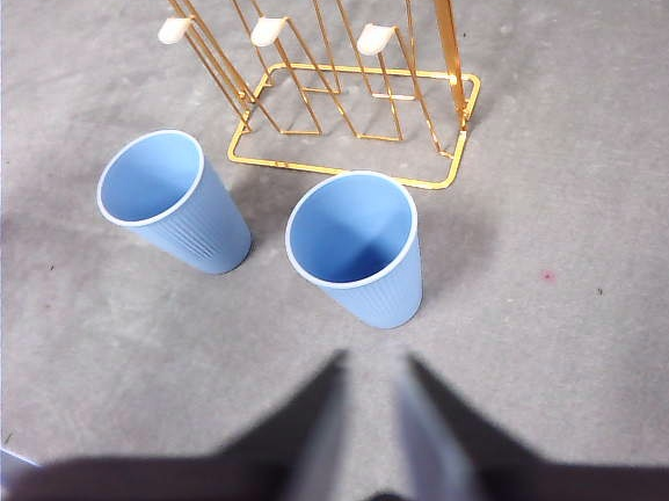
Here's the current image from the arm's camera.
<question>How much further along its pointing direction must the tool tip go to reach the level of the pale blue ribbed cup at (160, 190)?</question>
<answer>31.5 cm.</answer>
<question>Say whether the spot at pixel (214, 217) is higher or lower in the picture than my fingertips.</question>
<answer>Higher.</answer>
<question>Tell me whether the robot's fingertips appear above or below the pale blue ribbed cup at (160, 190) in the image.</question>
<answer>Below.</answer>
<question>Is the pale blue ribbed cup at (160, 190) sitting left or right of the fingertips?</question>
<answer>Left.</answer>
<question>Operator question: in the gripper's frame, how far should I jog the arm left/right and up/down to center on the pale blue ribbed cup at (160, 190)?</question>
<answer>Left: 17.9 cm, down: 3.1 cm.</answer>
